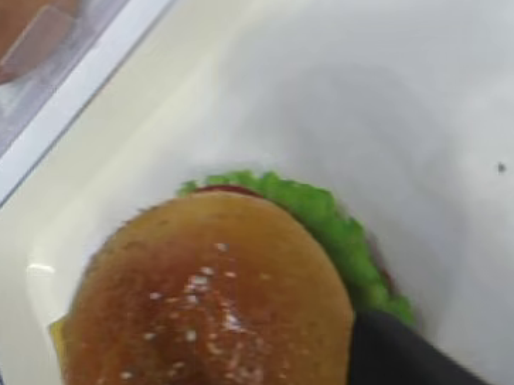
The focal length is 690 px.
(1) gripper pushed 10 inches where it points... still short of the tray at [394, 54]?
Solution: No
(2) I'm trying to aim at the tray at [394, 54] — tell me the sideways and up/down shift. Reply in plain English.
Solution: It needs 2.9 inches to the right and 1.1 inches up.
